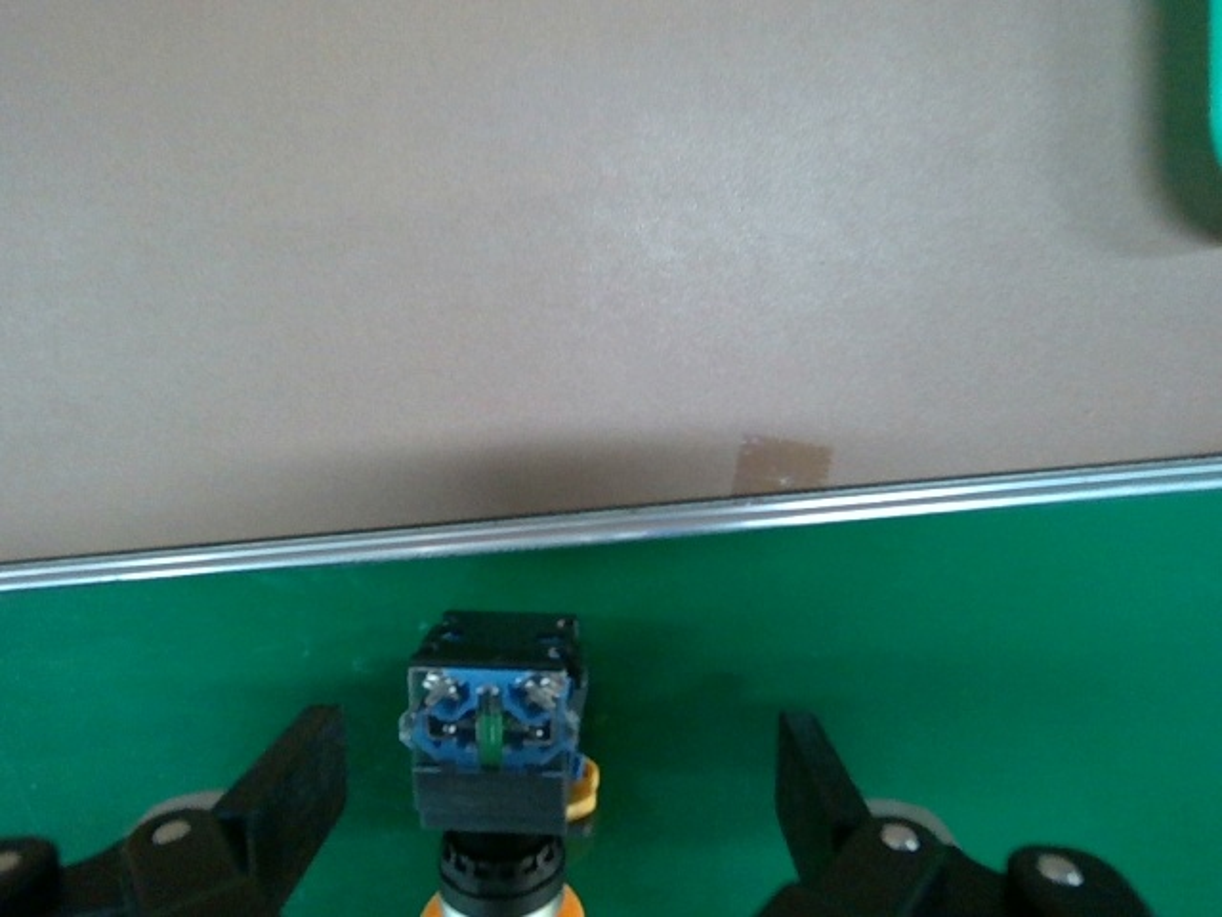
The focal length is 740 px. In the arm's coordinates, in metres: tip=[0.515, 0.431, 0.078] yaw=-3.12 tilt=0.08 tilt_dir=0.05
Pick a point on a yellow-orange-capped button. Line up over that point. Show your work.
Yellow-orange-capped button: at (493, 734)
Spot straight below the gripper: (567, 730)
Gap right in the picture ≈ -0.011 m
Gap up in the picture ≈ 0.011 m
Picture right, in the arm's axes = (cos(yaw), sin(yaw)) = (cos(-3.12), sin(-3.12)) = (-1.000, -0.022)
Picture up, in the arm's axes = (-sin(yaw), cos(yaw)) = (0.022, -1.000)
Move = gap right × picture right + gap up × picture up = -0.011 × (-1.000, -0.022) + 0.011 × (0.022, -1.000) = (0.011, -0.011) m
Goal = tip + move = (0.515, 0.431) + (0.011, -0.011) = (0.526, 0.420) m
Length of the move = √(0.011² + (-0.011)²) = 0.016 m
Lined up before moving (within 0.02 m)? 0.016 < 0.02, so yes
